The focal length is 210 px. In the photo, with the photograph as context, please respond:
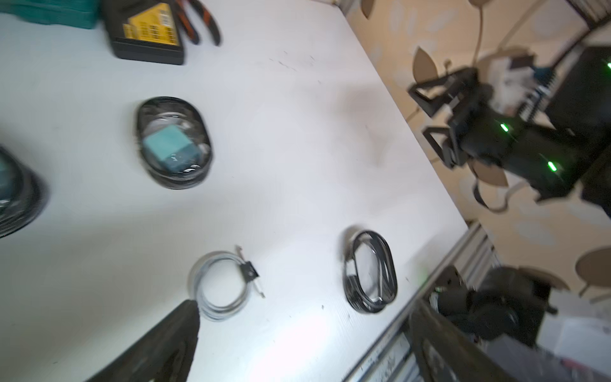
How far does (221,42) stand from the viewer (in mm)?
379

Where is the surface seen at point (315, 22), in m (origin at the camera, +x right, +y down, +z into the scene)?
(0.029, -0.412, 0.556)

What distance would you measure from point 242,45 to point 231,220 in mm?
320

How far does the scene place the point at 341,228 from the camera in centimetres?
35.4

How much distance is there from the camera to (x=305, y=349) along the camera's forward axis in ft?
0.860

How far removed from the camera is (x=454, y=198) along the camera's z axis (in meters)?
0.604

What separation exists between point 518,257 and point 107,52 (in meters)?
0.892

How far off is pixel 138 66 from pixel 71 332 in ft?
0.974

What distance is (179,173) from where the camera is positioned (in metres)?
0.242

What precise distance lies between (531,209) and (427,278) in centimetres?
32.0

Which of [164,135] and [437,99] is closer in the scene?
[164,135]

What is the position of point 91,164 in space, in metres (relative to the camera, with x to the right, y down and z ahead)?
(-0.230, -0.026, 0.230)

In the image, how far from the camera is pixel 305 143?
0.385 metres

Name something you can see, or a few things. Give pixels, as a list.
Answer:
- coiled white cable (220, 286)

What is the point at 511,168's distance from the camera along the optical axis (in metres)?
0.269

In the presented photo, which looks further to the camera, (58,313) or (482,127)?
(482,127)

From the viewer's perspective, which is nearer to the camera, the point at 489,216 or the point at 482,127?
the point at 482,127

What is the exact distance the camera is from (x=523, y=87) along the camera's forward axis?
27.1 centimetres
